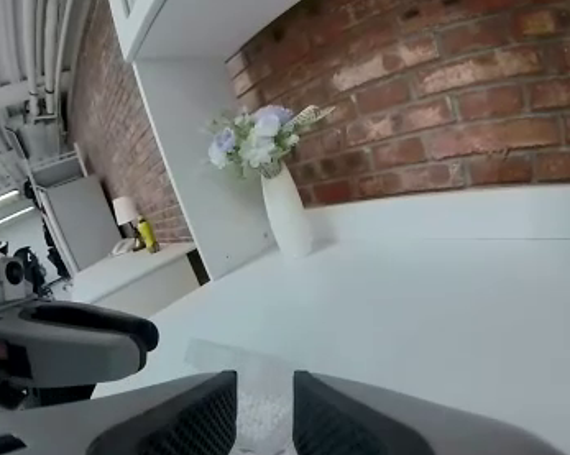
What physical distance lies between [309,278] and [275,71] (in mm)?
523

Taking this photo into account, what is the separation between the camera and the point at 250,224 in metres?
0.618

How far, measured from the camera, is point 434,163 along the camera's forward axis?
452 mm

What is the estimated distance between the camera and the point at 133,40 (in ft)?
1.186

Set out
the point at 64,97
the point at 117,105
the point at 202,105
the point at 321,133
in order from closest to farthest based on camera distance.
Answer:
the point at 202,105 → the point at 321,133 → the point at 117,105 → the point at 64,97

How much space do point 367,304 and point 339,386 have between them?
24.2 cm

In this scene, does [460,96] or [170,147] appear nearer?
[460,96]

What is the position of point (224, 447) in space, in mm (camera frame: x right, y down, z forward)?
(-25, 94, 81)

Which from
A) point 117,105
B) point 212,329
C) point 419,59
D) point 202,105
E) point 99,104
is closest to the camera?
point 212,329

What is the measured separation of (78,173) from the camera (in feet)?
8.087

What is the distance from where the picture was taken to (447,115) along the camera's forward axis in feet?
1.327

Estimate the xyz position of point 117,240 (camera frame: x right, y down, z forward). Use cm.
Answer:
(-167.0, 10.6, 216.0)

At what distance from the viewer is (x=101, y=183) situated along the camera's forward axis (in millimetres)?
2255

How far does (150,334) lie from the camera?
0.157m

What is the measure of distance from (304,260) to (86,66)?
7.837 feet

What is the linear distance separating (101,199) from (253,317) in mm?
2504

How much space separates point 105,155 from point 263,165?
208.1cm

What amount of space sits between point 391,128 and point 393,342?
41.9cm

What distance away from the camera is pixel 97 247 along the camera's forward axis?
200.3 cm

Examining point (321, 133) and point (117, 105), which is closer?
point (321, 133)

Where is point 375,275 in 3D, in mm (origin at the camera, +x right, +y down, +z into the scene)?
(141, 72, 371)

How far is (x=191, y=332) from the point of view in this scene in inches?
13.80

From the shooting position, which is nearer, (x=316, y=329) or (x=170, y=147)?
(x=316, y=329)
